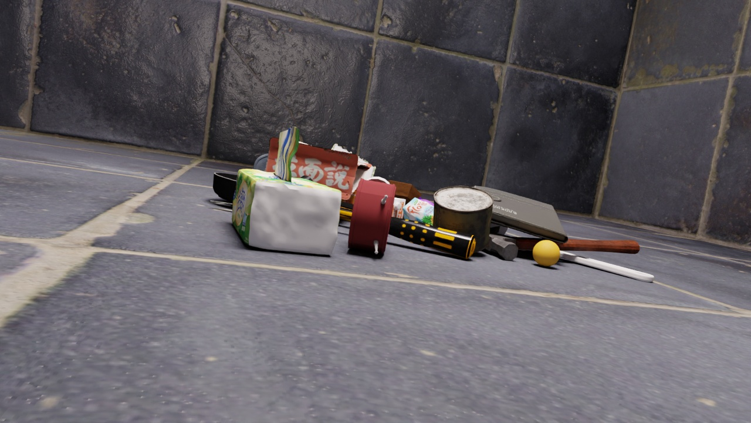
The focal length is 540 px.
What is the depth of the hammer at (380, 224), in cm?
81.0
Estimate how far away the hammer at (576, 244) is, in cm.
91.8
